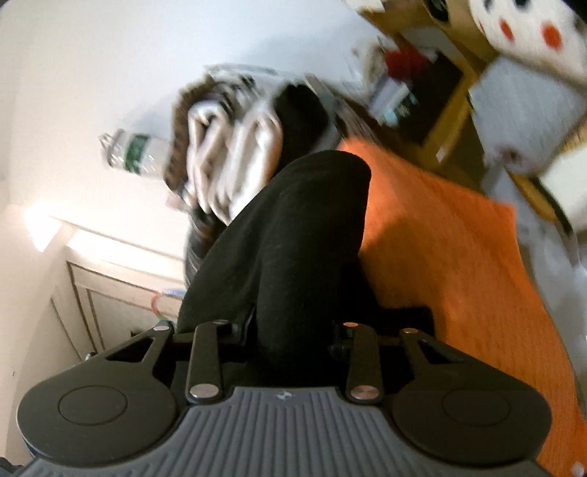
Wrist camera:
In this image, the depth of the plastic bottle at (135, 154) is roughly 94.5 centimetres.
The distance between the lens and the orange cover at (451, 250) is 24.3 centimetres.
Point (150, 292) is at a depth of 329.3 centimetres.
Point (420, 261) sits 22.2 centimetres from the camera.
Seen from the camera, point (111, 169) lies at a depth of 114.9 centimetres.
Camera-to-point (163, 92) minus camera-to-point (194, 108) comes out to 54.0 centimetres.
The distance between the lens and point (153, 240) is 149.4 centimetres.
